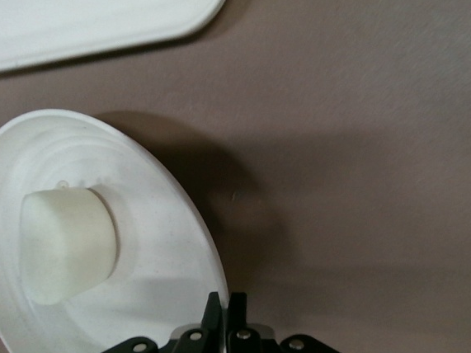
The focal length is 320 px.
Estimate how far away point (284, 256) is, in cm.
16.8
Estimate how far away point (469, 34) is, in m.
0.123
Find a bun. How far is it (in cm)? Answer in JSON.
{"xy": [69, 243], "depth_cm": 15.7}
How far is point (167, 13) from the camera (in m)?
0.150
